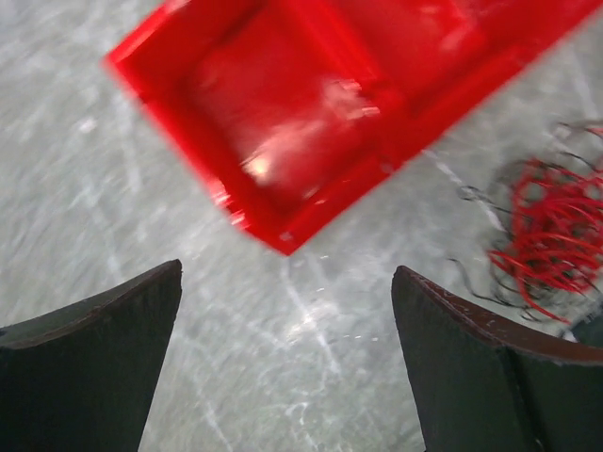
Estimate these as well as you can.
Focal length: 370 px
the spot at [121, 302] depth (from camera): 10.0cm
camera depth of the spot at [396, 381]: 34.2cm
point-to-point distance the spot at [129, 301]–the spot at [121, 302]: 0.4cm
